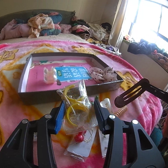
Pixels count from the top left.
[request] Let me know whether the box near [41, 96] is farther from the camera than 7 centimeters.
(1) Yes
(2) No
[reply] 1
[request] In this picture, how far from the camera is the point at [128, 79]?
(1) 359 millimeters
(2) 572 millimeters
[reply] 1
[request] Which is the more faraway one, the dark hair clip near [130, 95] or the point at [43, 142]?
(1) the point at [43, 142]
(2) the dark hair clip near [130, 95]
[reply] 2
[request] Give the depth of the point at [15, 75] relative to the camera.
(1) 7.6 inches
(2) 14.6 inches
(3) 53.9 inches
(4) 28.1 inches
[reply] 1
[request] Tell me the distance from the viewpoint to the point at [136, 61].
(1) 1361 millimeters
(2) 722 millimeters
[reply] 1
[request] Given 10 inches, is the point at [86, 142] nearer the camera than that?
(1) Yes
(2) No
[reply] 1
